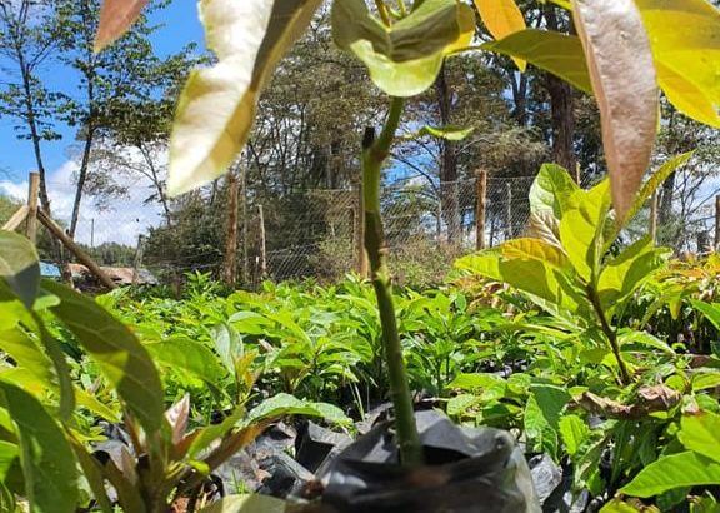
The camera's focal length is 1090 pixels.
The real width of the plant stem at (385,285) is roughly 13 millimeters.
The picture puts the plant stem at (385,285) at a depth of 795 millimeters.
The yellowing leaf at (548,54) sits 837 millimeters from the camera.
